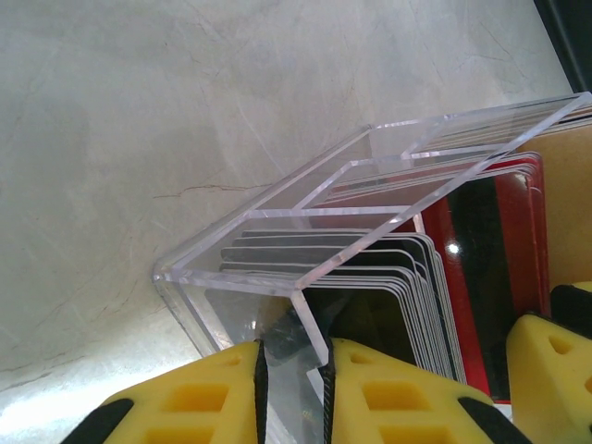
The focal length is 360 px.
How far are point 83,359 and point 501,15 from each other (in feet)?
0.759

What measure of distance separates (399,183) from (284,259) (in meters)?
0.040

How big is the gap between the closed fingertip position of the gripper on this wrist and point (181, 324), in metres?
0.038

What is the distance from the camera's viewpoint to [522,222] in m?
0.086

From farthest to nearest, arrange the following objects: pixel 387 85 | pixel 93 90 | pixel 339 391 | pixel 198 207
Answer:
pixel 387 85, pixel 198 207, pixel 93 90, pixel 339 391

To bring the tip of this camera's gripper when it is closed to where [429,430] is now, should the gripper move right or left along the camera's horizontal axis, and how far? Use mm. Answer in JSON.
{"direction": "right", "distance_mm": 21}

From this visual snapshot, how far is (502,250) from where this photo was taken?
0.089 m

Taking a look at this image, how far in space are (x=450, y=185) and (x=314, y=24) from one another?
0.071 meters

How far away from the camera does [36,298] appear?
8.6 centimetres

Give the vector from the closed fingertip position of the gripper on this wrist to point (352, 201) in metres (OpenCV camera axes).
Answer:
(0.016, -0.041, 0.008)

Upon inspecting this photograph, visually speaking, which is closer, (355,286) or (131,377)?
(355,286)

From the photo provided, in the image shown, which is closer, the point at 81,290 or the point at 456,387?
the point at 456,387

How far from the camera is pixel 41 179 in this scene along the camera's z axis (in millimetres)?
83

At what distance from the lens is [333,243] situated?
8.4 cm

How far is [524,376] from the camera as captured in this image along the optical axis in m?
0.090

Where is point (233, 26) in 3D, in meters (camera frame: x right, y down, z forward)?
(-0.016, -0.056, 0.102)

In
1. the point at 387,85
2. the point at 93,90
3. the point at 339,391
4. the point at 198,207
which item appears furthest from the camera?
the point at 387,85

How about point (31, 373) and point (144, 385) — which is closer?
point (144, 385)

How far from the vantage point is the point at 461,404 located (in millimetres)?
60

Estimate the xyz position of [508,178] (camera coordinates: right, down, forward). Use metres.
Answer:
(0.051, -0.010, 0.085)

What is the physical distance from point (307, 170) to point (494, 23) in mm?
136

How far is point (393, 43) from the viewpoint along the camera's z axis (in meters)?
0.141

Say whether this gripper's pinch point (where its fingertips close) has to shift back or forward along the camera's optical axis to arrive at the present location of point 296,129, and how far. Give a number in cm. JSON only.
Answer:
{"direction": "forward", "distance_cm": 2.9}

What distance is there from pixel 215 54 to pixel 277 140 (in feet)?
0.103

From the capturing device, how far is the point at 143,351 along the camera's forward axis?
0.340 ft

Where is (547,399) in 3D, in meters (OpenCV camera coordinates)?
(0.057, 0.039, 0.080)

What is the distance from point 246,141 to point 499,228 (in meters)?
0.073
